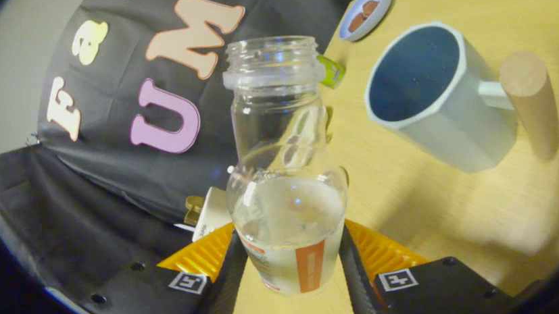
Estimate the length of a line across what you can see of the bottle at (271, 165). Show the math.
Physical size ≈ 4.6 cm
Edge pixels: (234, 166), (333, 164)
Size in pixels = sqrt((333 - 234)^2 + (166 - 164)^2) = 99 px
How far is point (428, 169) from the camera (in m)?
0.20
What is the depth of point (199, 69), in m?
0.73
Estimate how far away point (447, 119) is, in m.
0.10
